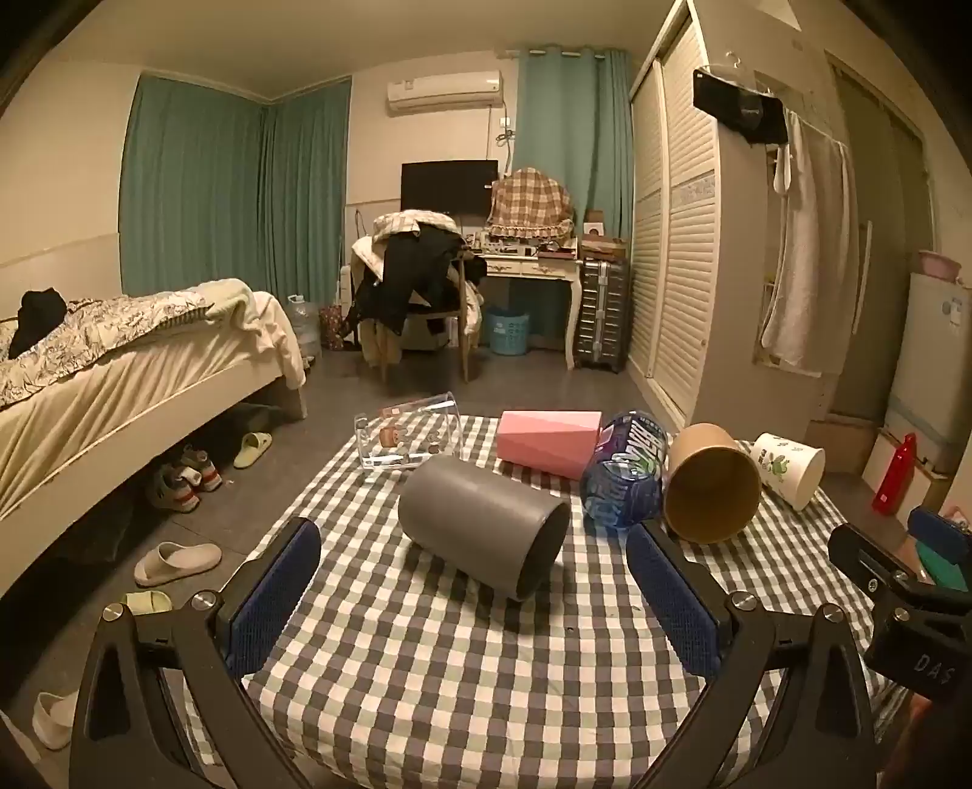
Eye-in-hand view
The grey cup near [482, 525] measures 7 cm across.
Going straight from the brown paper cup near [711, 485] to the pink faceted cup near [547, 439] covers 17 cm.
In camera coordinates, the checkered table near [486, 667] has a depth of 17 cm.
Of the white printed cup near [787, 467] and the grey cup near [482, 525], the one nearer the lens is the grey cup.
Comparing the wardrobe near [680, 242] and the blue patterned cup near [626, 474], the more distant object is the wardrobe.
